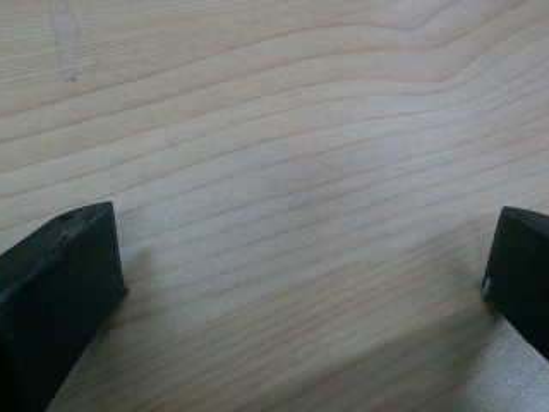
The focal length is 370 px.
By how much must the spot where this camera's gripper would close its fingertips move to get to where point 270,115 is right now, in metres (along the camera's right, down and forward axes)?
(-0.009, -0.037, 0.008)

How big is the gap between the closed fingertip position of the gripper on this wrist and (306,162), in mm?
21

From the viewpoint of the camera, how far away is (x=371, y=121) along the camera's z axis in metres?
0.12

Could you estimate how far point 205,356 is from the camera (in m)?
0.09

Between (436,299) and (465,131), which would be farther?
(465,131)

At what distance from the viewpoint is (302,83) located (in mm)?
128

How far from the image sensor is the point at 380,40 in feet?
0.45

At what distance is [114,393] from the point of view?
0.287 ft

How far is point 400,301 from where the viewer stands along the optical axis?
3.85 inches

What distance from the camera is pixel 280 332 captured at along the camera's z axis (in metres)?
0.09

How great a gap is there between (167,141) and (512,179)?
10.7 centimetres

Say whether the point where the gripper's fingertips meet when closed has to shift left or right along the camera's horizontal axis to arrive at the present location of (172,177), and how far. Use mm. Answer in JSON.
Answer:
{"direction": "left", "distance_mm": 38}

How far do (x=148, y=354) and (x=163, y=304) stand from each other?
12 millimetres

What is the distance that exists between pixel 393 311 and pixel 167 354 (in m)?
0.06

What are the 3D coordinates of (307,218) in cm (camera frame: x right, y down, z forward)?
(0.9, 0.4, 10.7)

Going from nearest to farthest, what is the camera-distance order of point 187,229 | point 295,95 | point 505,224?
point 505,224, point 187,229, point 295,95

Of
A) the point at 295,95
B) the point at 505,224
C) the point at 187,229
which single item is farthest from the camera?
the point at 295,95

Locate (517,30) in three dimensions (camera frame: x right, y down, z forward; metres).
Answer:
(0.091, -0.066, 0.140)

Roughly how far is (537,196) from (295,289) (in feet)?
0.26

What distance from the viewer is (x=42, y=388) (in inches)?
2.36

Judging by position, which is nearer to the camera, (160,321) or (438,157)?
(160,321)

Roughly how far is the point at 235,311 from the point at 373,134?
69 mm

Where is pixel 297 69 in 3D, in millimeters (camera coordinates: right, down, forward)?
(8, -48, 130)

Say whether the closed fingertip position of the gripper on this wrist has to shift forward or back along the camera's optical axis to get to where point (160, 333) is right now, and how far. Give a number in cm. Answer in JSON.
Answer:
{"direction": "back", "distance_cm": 2.0}

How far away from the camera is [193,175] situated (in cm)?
11.2

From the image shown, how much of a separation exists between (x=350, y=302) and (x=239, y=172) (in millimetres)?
49
